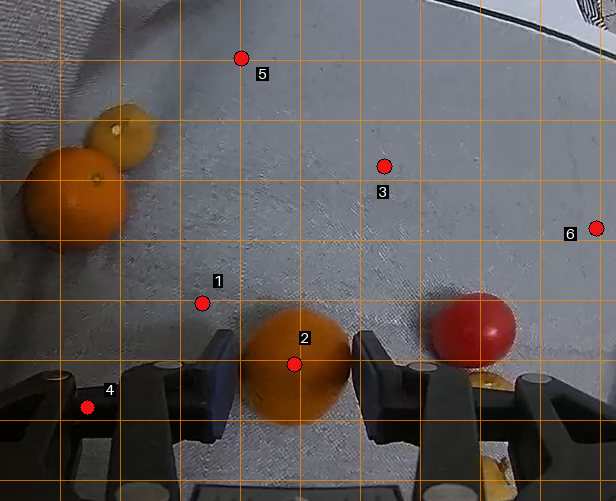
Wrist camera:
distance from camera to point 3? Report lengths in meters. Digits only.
0.228
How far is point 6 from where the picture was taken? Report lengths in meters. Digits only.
0.236
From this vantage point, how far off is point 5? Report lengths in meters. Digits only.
0.240
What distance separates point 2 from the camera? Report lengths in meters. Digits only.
0.142
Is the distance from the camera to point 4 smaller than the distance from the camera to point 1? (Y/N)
Y
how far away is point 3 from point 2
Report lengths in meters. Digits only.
0.116
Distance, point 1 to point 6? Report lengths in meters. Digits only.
0.194
